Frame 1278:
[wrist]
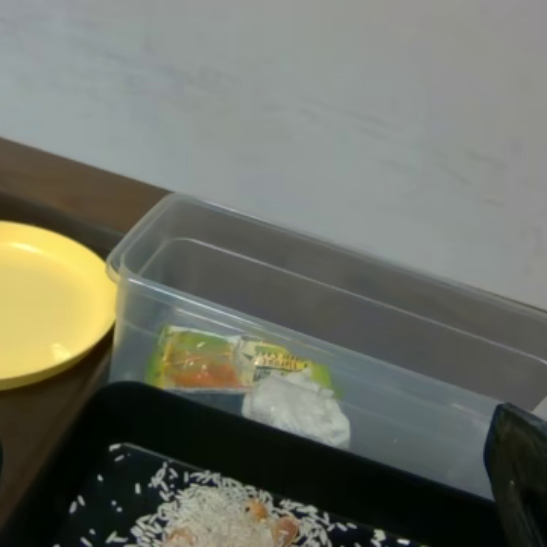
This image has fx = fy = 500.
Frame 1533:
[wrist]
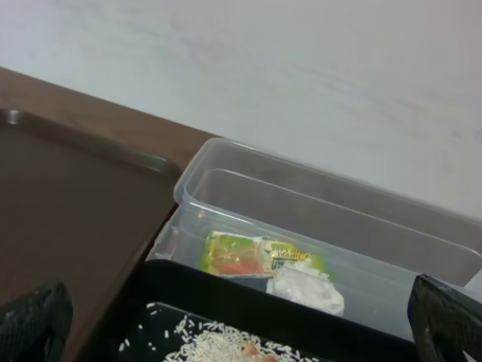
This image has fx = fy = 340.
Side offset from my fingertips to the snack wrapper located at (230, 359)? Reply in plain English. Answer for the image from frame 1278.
0.1 in to the left or so.
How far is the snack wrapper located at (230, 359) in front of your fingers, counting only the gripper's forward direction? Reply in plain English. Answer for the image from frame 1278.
6.6 in along the approach axis.
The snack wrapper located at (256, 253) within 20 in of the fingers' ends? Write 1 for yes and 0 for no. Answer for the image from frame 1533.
1
